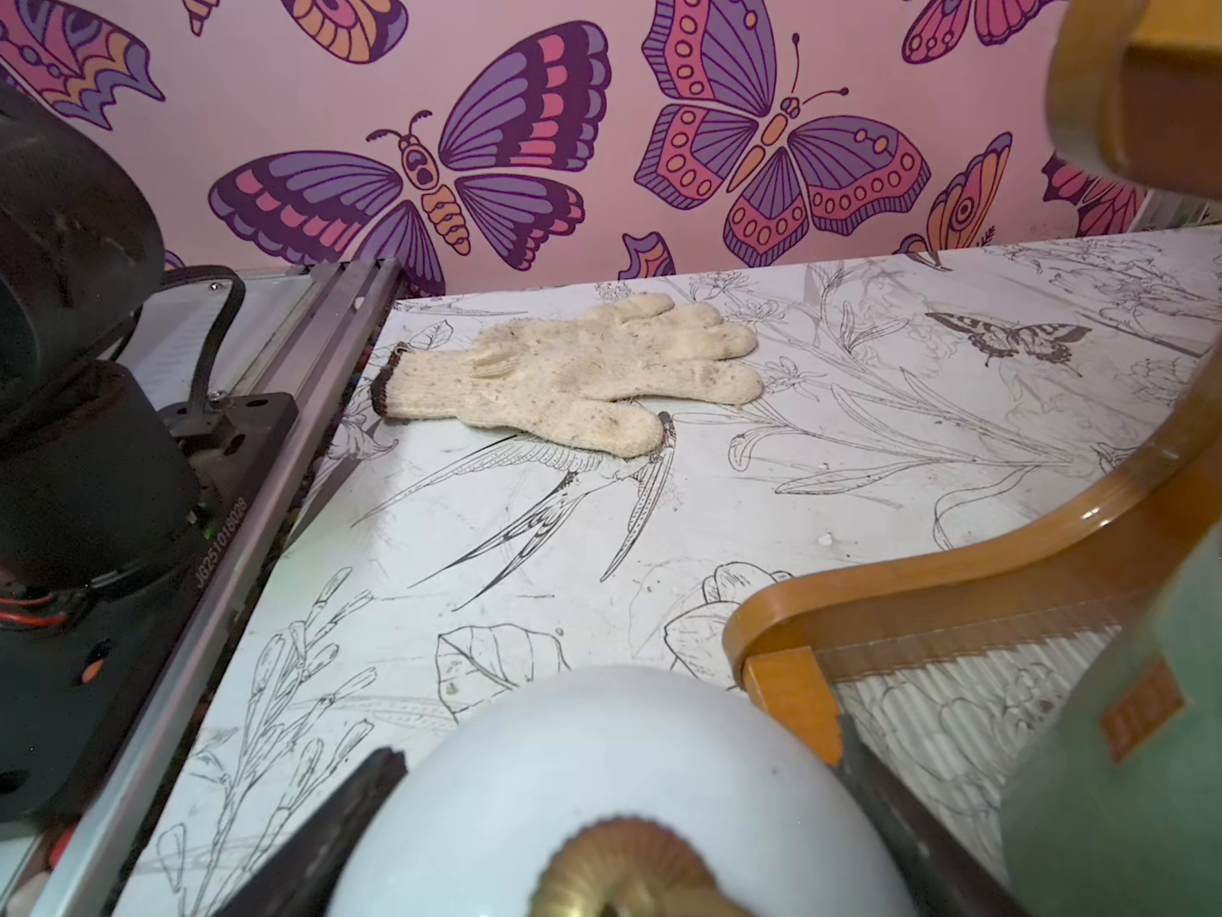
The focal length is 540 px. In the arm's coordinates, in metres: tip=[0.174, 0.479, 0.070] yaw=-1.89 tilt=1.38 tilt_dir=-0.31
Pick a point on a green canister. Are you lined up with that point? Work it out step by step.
Green canister: at (1199, 816)
Spot straight below the gripper: (626, 909)
Offset right in the image ≈ 0.082 m
Offset up in the image ≈ -0.012 m (as if seen from straight overhead; perspective puts the point's pixel above the landing spot)
Image right, in the arm's axes = (cos(yaw), sin(yaw)) = (cos(-1.89), sin(-1.89)) = (-0.314, -0.949)
Image up, in the arm's axes = (-sin(yaw), cos(yaw)) = (0.949, -0.314)
Move = offset right × image right + offset up × image up = 0.082 × (-0.314, -0.949) + (-0.012) × (0.949, -0.314) = (-0.037, -0.074) m
Target = tip + move = (0.174, 0.479) + (-0.037, -0.074) = (0.137, 0.405) m
Distance to move = √((-0.037)² + (-0.074)²) = 0.083 m
Lined up (within 0.02 m)? 0.083 ≥ 0.02, so no
